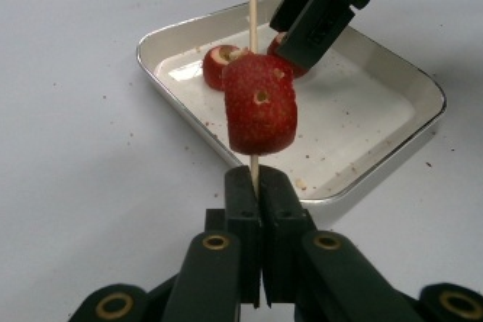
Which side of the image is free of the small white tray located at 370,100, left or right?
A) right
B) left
B
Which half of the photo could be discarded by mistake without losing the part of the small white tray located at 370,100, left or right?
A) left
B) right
A
